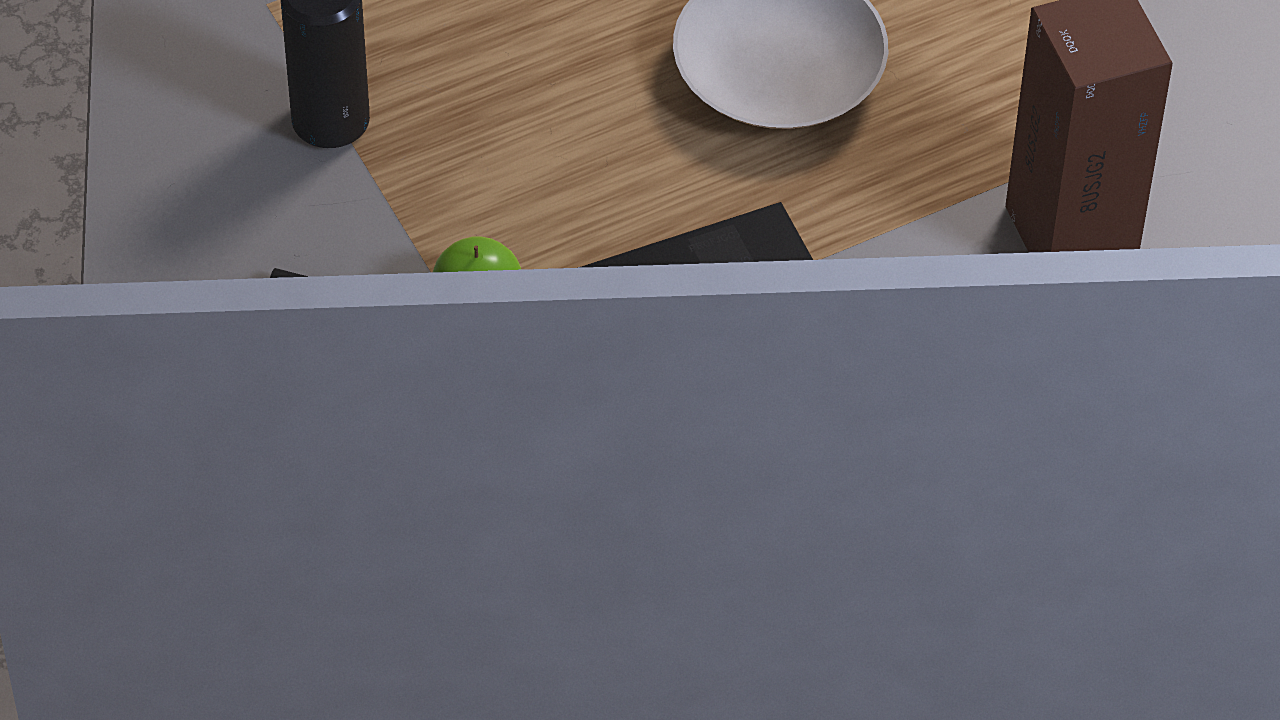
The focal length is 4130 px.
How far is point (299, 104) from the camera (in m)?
2.759
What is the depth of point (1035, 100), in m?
2.644
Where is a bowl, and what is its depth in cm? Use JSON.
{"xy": [781, 57], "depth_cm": 283.6}
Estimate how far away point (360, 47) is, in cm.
272.5
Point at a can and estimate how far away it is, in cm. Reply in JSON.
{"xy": [326, 70], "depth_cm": 272.0}
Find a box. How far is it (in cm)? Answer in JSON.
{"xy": [1087, 126], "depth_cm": 259.9}
